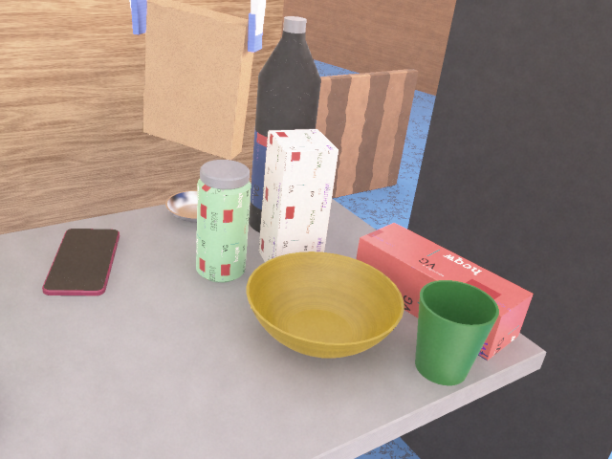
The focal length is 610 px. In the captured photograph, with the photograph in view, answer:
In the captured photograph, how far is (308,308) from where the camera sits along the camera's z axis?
76.2 cm

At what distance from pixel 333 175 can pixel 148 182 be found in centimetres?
45.6

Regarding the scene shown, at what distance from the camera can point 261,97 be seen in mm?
833

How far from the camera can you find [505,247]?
1160mm

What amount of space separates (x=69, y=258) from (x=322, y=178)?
0.353 metres

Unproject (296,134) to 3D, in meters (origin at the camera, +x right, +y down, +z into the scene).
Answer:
(-0.012, -0.123, 0.785)

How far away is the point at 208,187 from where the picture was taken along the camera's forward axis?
2.405 feet

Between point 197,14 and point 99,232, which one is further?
point 99,232

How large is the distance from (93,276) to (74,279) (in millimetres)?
23

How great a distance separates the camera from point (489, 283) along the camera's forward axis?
2.434ft

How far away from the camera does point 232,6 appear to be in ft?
3.377

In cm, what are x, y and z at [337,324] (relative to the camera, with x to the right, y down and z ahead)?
(3.8, 11.6, 74.0)

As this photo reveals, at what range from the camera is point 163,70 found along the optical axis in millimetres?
526

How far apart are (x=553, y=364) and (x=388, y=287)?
54.8cm

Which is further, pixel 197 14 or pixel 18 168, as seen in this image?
pixel 18 168

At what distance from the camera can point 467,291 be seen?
2.255 feet

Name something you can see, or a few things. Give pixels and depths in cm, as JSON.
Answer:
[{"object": "bowl", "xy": [324, 303], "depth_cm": 77.1}]

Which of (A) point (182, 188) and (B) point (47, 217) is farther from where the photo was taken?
(A) point (182, 188)
